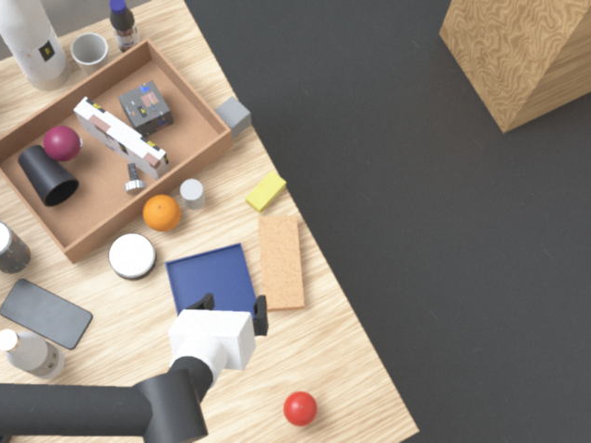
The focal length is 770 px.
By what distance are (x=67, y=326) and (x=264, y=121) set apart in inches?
44.62

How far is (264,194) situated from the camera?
1481 millimetres

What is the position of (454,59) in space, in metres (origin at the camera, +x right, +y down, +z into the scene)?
(0.513, -0.522, 2.468)

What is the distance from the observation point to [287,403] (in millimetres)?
1336

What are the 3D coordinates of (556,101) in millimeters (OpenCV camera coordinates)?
(805, -369, 2355)

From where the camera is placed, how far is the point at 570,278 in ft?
7.37

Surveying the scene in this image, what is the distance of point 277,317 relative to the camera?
4.695ft

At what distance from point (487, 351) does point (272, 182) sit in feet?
3.28

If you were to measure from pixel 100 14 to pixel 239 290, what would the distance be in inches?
28.00

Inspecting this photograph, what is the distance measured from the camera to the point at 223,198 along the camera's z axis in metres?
1.50

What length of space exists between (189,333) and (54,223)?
0.63 metres

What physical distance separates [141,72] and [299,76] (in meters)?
0.92

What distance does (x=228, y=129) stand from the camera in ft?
4.81

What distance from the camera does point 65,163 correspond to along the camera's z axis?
1510 millimetres

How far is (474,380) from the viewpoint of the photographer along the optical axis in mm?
2141

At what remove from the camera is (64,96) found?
4.845ft

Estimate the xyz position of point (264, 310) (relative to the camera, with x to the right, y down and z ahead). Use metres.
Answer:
(-0.040, 0.116, 1.006)
